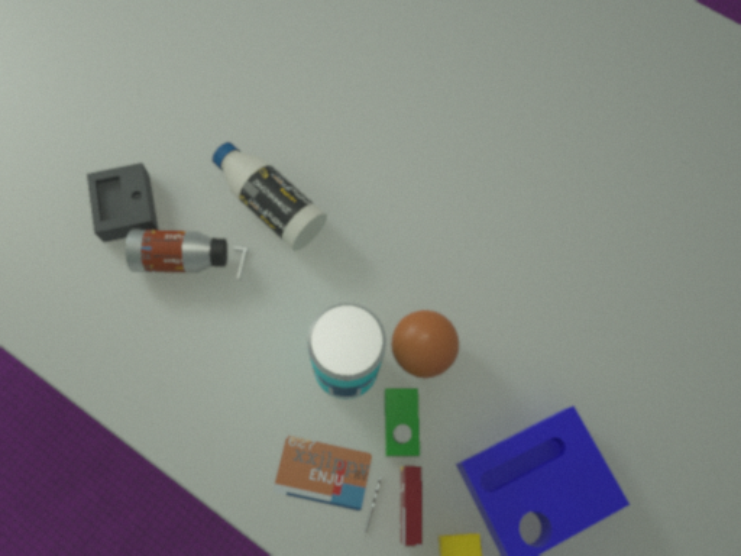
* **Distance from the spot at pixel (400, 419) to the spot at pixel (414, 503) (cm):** 8.0
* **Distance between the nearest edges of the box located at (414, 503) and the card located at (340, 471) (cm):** 2.9
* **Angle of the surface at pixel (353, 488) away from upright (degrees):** 90
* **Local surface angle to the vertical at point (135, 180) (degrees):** 90
